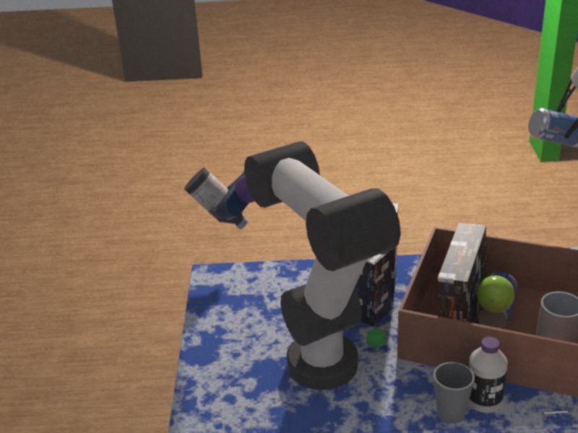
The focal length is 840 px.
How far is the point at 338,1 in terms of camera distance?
5799 mm

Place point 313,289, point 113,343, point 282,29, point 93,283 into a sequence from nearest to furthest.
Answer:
point 313,289 → point 113,343 → point 93,283 → point 282,29

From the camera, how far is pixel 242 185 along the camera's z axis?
1733 mm

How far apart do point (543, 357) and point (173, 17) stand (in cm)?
352.2

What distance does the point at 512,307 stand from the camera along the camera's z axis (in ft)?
5.757

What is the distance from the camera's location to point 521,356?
5.029ft

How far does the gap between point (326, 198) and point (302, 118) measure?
2938 millimetres

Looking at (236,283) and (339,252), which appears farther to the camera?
(236,283)

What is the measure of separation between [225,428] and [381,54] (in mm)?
3755

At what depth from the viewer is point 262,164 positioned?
159.1 cm

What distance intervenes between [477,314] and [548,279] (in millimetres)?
181

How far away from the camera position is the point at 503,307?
1616 mm

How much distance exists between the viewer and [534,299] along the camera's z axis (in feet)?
5.818

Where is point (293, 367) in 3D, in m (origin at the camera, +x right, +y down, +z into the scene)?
(0.009, 0.285, 1.588)

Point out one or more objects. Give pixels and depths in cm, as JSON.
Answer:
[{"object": "bottle", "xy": [488, 376], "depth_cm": 146.8}, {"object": "mug", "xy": [556, 322], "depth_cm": 157.3}]

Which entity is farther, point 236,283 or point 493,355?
point 236,283

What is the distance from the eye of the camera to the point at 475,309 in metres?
1.692

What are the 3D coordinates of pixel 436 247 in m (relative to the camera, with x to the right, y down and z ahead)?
(0.320, 0.068, 1.834)
